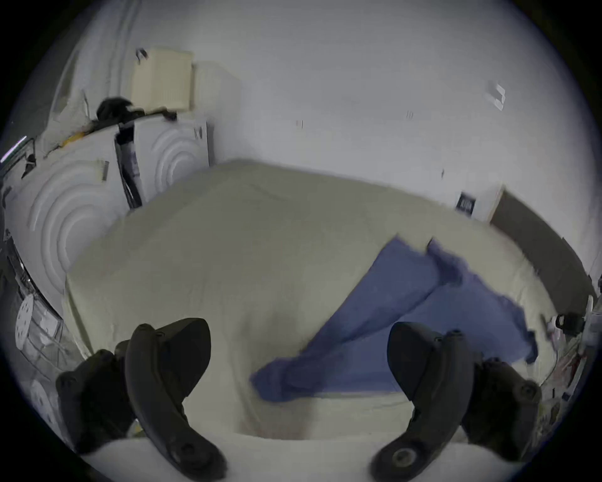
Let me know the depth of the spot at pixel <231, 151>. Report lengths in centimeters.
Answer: 108.8 centimeters
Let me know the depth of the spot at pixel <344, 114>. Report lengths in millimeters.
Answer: 830 millimeters
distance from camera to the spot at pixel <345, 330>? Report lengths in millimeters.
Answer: 253 millimeters
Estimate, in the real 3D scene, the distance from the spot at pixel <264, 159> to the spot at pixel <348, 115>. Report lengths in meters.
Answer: 0.602 meters
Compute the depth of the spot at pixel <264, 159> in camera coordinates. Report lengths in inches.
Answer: 42.8 inches
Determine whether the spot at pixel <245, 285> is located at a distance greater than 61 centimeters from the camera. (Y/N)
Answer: N
